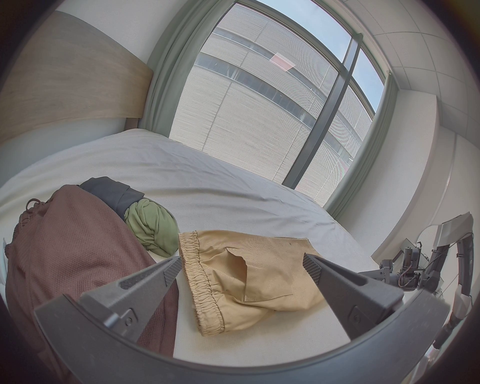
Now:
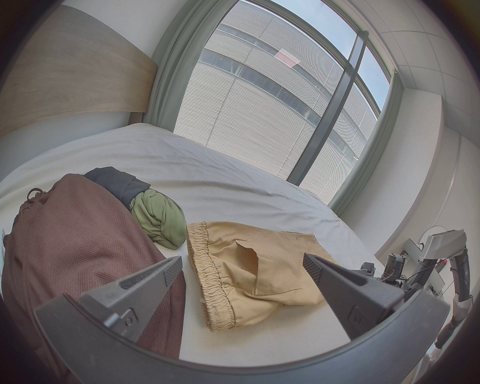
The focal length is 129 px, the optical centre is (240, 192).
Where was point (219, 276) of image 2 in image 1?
[209, 284]
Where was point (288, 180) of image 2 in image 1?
[284, 183]
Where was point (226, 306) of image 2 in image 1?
[215, 312]
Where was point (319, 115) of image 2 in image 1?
[315, 117]
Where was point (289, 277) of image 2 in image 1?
[280, 284]
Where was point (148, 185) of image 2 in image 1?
[142, 194]
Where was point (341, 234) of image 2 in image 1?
[336, 237]
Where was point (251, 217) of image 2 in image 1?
[244, 224]
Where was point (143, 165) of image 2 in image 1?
[138, 173]
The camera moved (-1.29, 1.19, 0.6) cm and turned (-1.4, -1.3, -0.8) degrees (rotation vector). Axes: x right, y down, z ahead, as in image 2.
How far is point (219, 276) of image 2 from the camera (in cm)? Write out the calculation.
Same point in image 1: (209, 284)
Lens distortion: too large to triangulate
Estimated depth ≈ 15.4 cm
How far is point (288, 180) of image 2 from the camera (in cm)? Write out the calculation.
Same point in image 1: (284, 183)
Lens distortion: small
Without the rotation = (284, 183) rotated by (1.4, 1.3, 0.8) degrees = (288, 180)
Shift in x = 288 - 288 = 0 px, too small to triangulate
Estimated depth ≈ 148.2 cm
